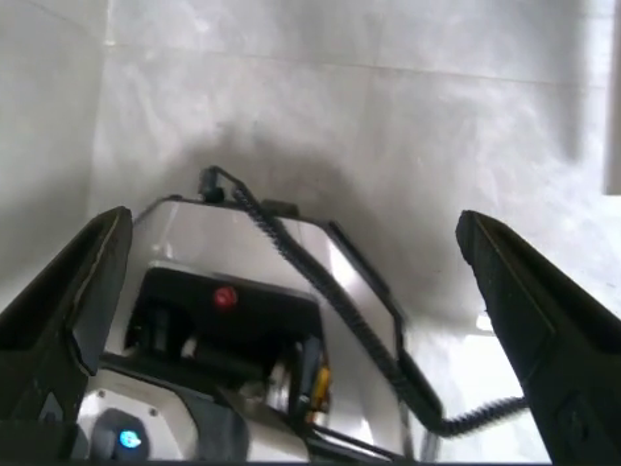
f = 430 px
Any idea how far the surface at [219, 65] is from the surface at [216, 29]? 68 millimeters
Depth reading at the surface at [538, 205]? 680 millimeters
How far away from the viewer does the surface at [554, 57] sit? 665 millimeters
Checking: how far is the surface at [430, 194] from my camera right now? 721 millimeters
